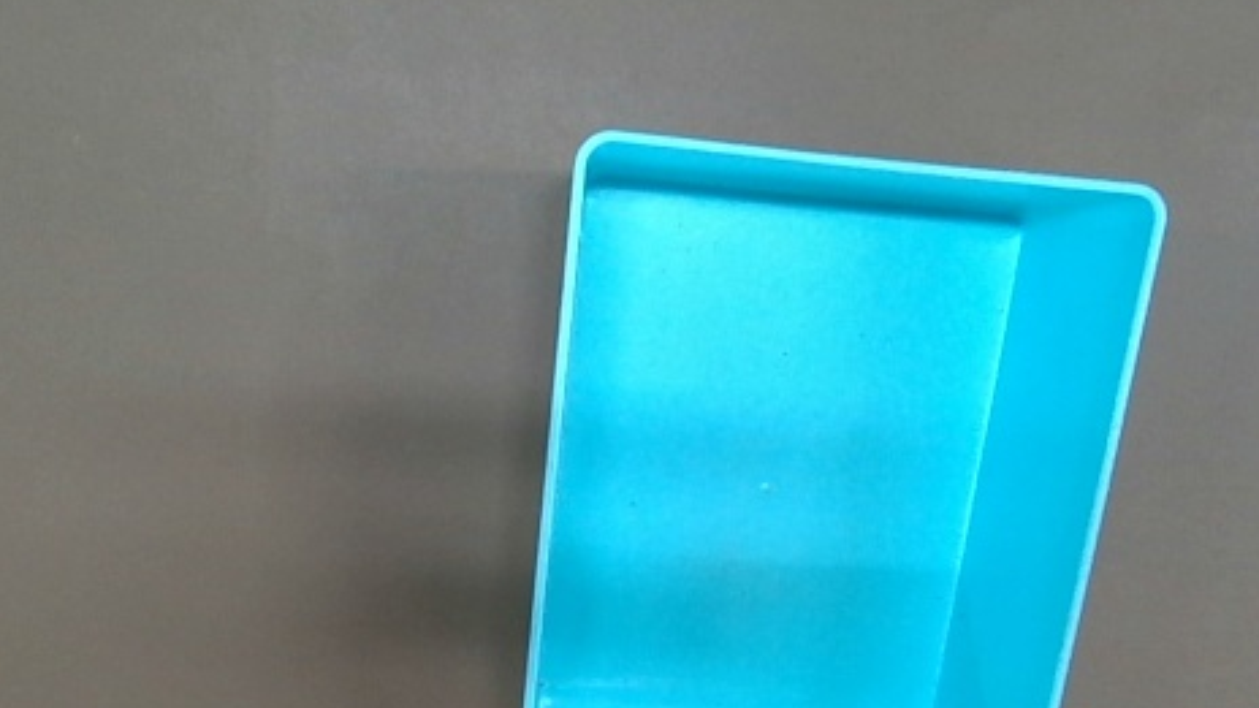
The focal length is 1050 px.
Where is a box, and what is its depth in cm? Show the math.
Location: (1075, 514)
Endpoints: (544, 491), (1095, 546)
Size in the image = sqrt((1095 - 544)^2 + (546 - 491)^2) = 554 px
True size ≈ 25.8 cm
Depth = focal length * true size / size in the image = 1050 * 25.8 / 554 = 48.9 cm
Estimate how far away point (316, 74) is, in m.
0.49
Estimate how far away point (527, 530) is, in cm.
54.9
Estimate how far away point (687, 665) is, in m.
0.57
